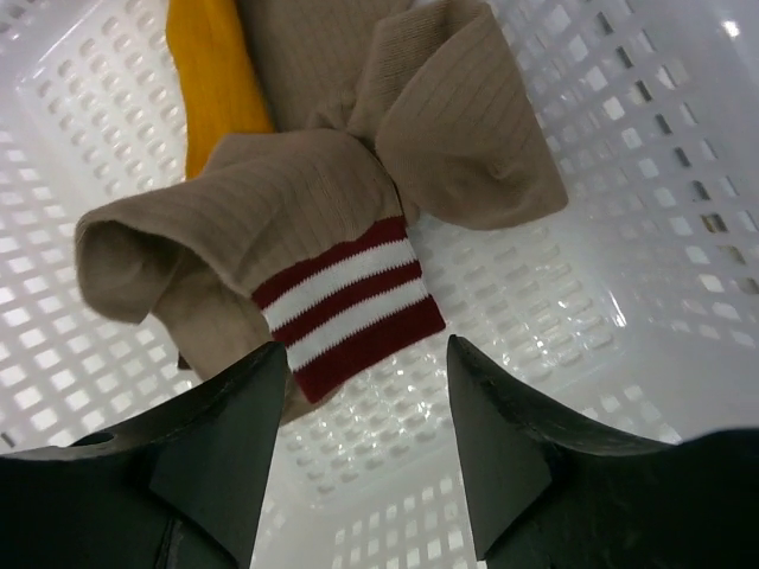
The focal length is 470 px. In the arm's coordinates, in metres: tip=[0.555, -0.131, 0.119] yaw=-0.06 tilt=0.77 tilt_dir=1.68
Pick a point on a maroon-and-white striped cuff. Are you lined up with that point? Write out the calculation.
Maroon-and-white striped cuff: pixel (346, 307)
Spot straight below the gripper: (390, 316)
Gap right in the picture ≈ -0.017 m
Gap up in the picture ≈ 0.005 m
Picture right, in the arm's axes = (cos(yaw), sin(yaw)) = (cos(-0.06), sin(-0.06)) = (0.998, -0.060)
Picture up, in the arm's axes = (-sin(yaw), cos(yaw)) = (0.060, 0.998)
Move = gap right * picture right + gap up * picture up = -0.017 * (0.998, -0.060) + 0.005 * (0.060, 0.998) = (-0.017, 0.006) m
Target = tip + move = (0.555, -0.131) + (-0.017, 0.006) = (0.538, -0.125) m
Length of the move = sqrt((-0.017)^2 + 0.006^2) = 0.018 m
Lined up (within 0.02 m)? 0.018 < 0.02, so yes
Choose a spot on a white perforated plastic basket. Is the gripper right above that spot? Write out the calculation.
White perforated plastic basket: pixel (618, 302)
Spot straight below the gripper: (390, 316)
Gap right in the picture ≈ 0.099 m
Gap up in the picture ≈ 0.004 m
Picture right, in the arm's axes = (cos(yaw), sin(yaw)) = (cos(-0.06), sin(-0.06)) = (0.998, -0.060)
Picture up, in the arm's axes = (-sin(yaw), cos(yaw)) = (0.060, 0.998)
Move = gap right * picture right + gap up * picture up = 0.099 * (0.998, -0.060) + 0.004 * (0.060, 0.998) = (0.099, -0.002) m
Target = tip + move = (0.555, -0.131) + (0.099, -0.002) = (0.654, -0.133) m
Length of the move = sqrt(0.099^2 + (-0.002)^2) = 0.099 m
Lined up (within 0.02 m)? 0.099 >= 0.02, so no
